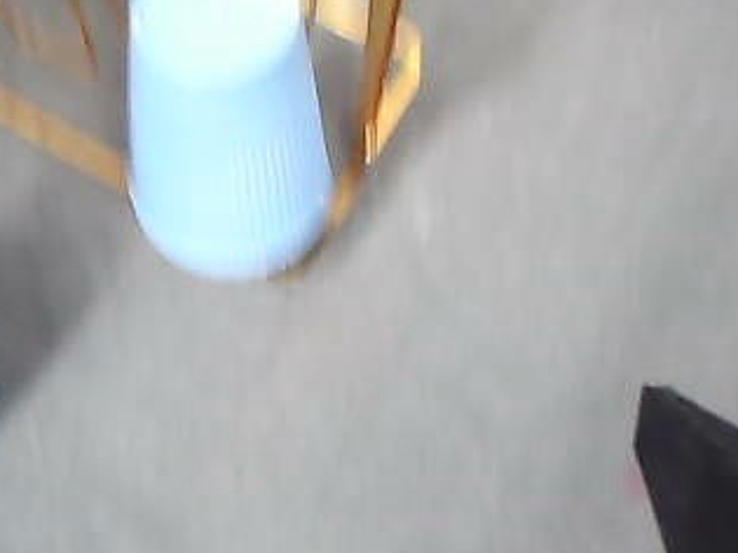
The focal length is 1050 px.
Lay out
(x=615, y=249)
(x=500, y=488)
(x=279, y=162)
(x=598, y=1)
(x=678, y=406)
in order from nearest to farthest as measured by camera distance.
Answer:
(x=678, y=406) → (x=279, y=162) → (x=500, y=488) → (x=615, y=249) → (x=598, y=1)

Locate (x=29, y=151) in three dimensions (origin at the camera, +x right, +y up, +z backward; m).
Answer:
(-0.156, 0.057, -0.471)

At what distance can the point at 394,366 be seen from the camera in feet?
1.487

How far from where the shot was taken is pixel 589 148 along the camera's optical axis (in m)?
0.491

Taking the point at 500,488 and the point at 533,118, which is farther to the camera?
the point at 533,118

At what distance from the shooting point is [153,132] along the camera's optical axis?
360 mm

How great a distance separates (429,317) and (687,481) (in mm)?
345

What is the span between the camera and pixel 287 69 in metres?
0.345

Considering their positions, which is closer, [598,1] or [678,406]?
[678,406]

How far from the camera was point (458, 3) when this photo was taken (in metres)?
0.511

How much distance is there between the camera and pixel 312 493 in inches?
17.12

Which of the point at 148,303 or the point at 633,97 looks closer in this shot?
the point at 148,303

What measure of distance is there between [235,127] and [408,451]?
0.537 ft

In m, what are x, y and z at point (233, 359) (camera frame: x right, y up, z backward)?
(-0.058, -0.035, -0.449)

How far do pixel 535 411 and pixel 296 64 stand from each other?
186 millimetres

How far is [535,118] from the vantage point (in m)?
0.494

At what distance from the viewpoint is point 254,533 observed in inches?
16.88

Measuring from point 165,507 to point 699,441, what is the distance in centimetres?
34.5

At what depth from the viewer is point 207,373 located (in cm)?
44.7

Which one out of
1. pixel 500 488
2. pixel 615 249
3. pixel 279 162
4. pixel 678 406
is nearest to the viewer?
pixel 678 406

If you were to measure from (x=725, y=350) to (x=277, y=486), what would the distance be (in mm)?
194

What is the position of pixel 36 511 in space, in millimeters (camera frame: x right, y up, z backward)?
(-134, -95, -424)

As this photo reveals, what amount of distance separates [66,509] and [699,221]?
296mm
